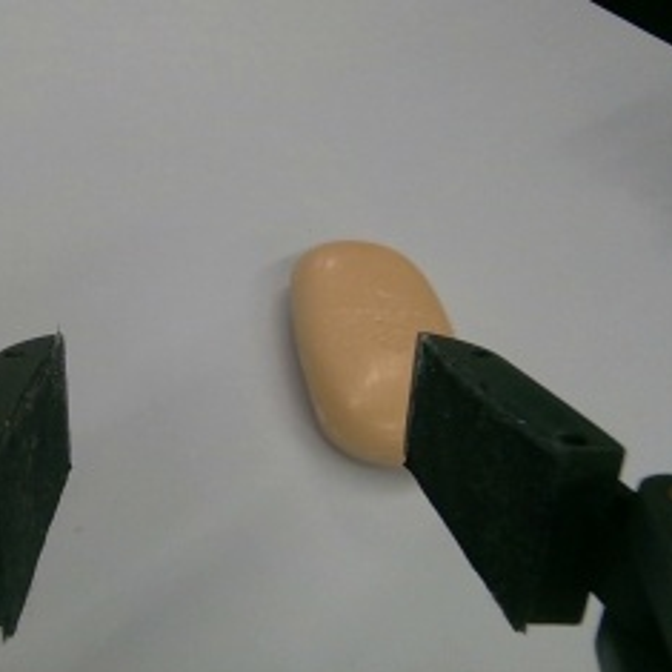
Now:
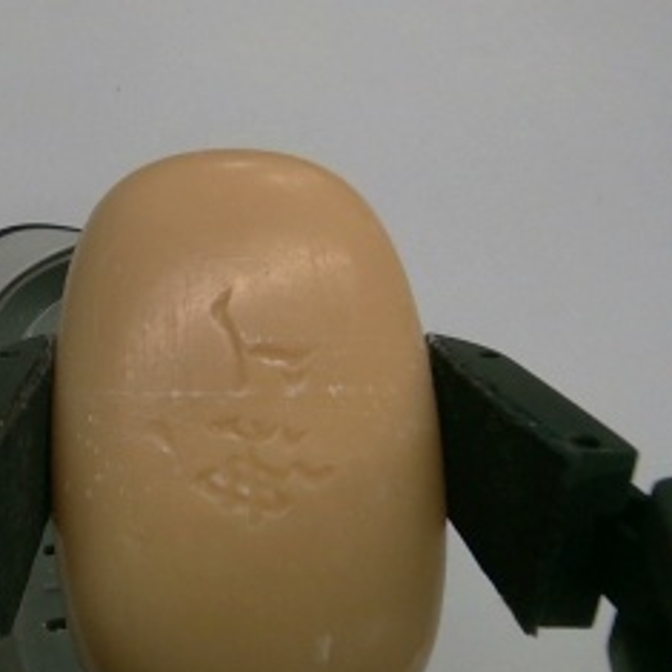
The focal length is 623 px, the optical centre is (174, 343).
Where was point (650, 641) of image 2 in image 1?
on the gripper
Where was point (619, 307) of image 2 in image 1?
[135, 271]
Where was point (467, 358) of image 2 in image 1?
on the gripper
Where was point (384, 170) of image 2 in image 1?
out of view
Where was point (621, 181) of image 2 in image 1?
[157, 156]
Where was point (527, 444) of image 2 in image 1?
on the gripper
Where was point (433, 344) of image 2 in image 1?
on the gripper
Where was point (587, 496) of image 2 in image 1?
on the gripper
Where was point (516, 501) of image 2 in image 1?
on the gripper
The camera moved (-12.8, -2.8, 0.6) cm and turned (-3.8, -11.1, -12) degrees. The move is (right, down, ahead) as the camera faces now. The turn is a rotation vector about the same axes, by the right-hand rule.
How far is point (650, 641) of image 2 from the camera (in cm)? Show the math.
Same point in image 1: it moves with the camera, so can't triangulate
Estimated depth ~ 6.2 cm
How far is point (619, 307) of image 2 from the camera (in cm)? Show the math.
Same point in image 1: (135, 271)
Lens distortion: small
Without the rotation = (135, 271) rotated by (3.8, 11.1, 12) degrees = (276, 234)
Parallax in x = 276 - 619 = -343 px
Pixels from centre = 276 - 174 = 102 px
Depth = (focal length * move right - pixels from centre * move ahead) / parallax = (623 * (-12.8) - 102 * 0.6) / (-343) = (-7974.4 - 61.2) / (-343) = -8035.6 / (-343) = 23.4 cm
